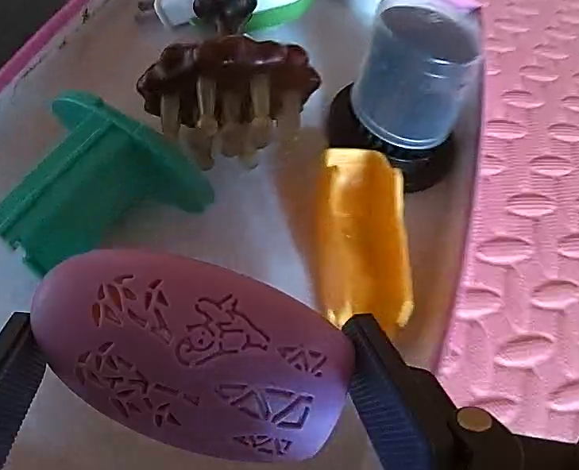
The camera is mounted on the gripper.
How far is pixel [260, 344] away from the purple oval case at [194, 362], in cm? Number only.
1.4
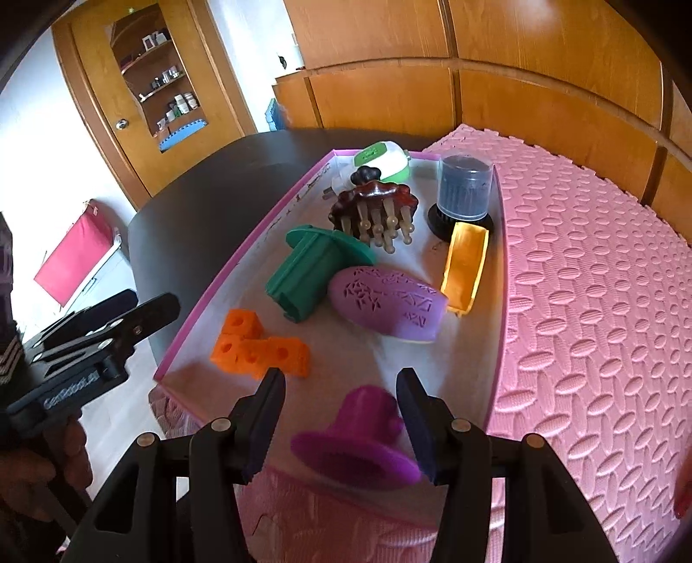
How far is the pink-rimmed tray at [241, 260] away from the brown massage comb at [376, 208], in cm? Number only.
11.3
